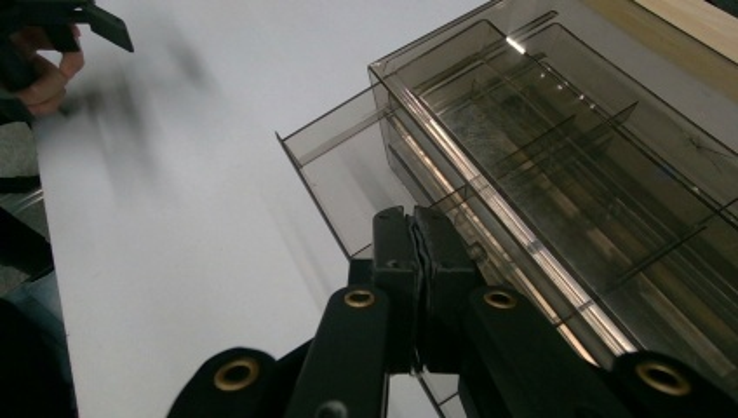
**Question:** How much distance separates the camera from the surface at x=65, y=370? Give it in inches. Don't use digits.
**Answer:** fifteen inches

**Question:** In terms of depth, which comes first from the camera: the surface at x=498, y=366 or the surface at x=691, y=173?
**Answer:** the surface at x=498, y=366

**Question:** Estimate how far from the lens the surface at x=30, y=93 is. Give it in inches. Don't use digits.
**Answer:** fourteen inches

**Question:** Which is closer: the surface at x=545, y=323, the surface at x=141, y=176?
**Answer:** the surface at x=545, y=323

**Question:** Any idea how far the surface at x=545, y=323 is from the surface at x=691, y=173? Give it in inches. Don't use digits.
**Answer:** eight inches

